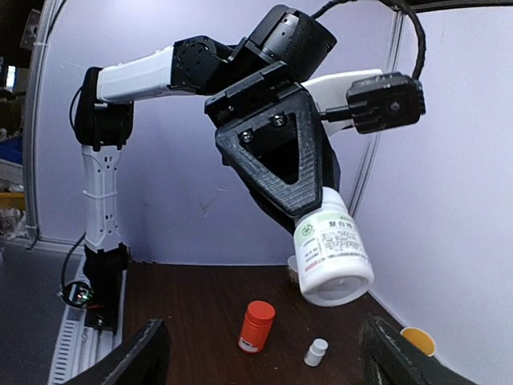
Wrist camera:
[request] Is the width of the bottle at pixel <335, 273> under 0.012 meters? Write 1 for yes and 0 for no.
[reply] 0
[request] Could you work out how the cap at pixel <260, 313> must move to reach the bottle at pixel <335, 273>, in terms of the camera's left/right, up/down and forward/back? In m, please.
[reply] 0.027 meters to the right, 0.193 meters up and 0.368 meters back
